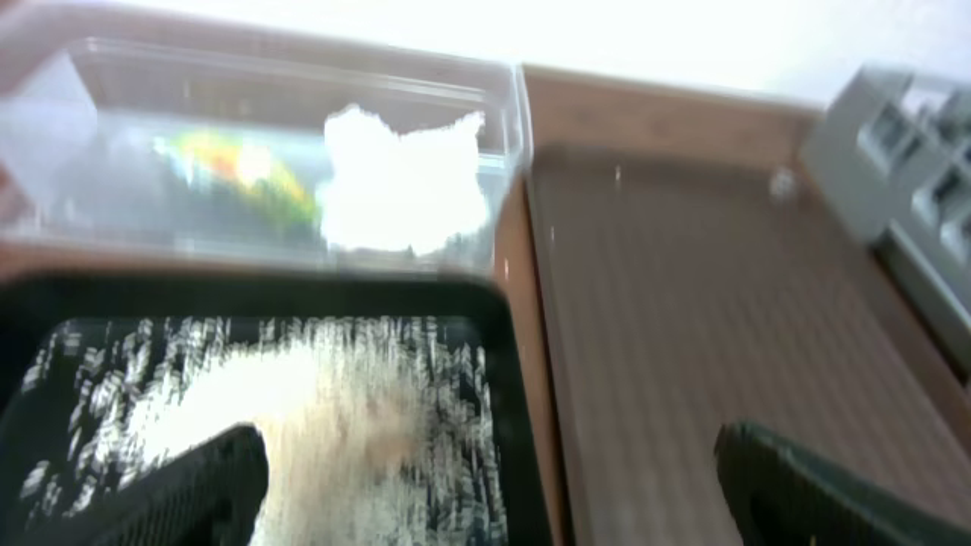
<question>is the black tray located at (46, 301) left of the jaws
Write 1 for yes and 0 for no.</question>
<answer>1</answer>
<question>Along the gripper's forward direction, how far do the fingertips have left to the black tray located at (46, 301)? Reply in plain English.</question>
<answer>Looking down the gripper's axis, the fingertips are behind the black tray located at (46, 301) by 0.158 meters.</answer>
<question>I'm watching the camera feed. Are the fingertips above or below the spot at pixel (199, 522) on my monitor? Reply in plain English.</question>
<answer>The fingertips appear above the spot at pixel (199, 522) in the shot.</answer>
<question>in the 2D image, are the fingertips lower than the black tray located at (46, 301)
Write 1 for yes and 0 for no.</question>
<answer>1.</answer>
